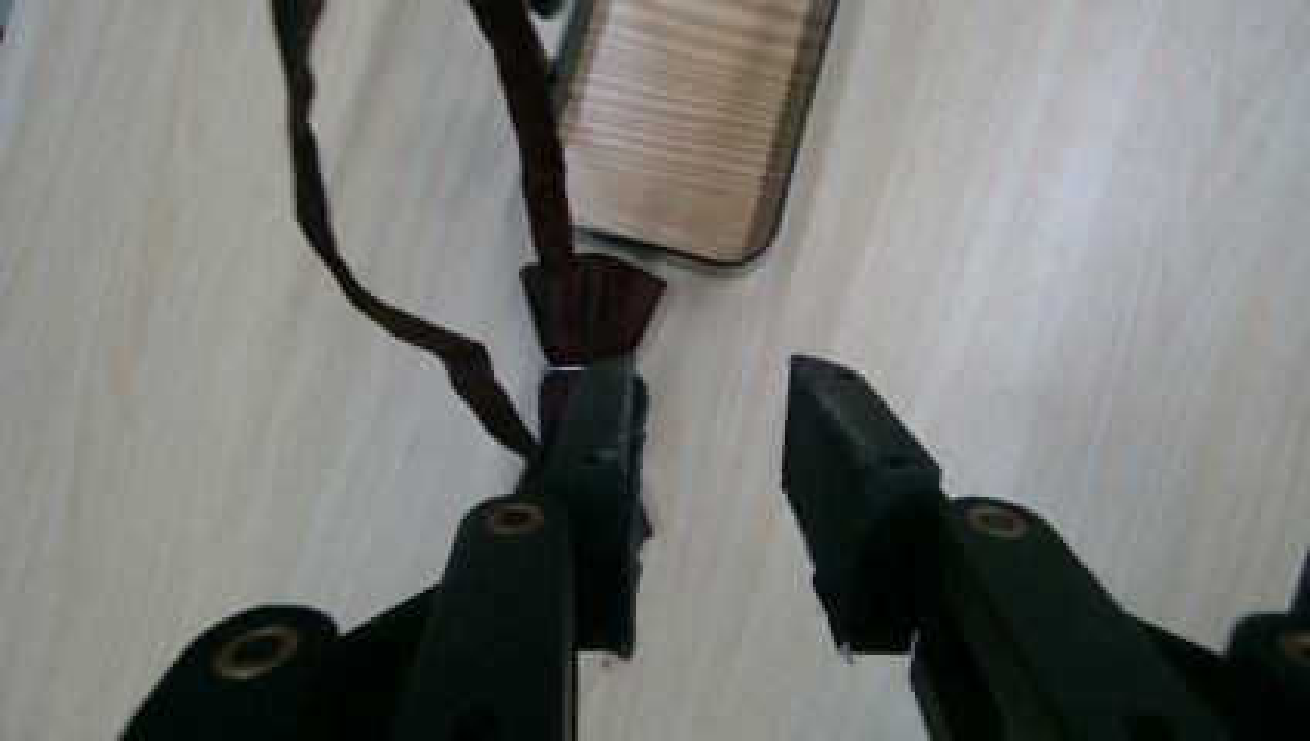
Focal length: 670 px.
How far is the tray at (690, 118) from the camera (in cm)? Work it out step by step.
True size ≈ 9.7 cm
Edges: (568, 76), (798, 138)
Size in the image = sqrt((798 - 568)^2 + (138 - 76)^2) = 238 px
Depth = focal length * true size / size in the image = 670 * 9.7 / 238 = 27.3 cm
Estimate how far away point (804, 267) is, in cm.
27.2
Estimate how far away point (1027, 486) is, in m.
0.261
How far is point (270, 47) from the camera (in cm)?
30.2
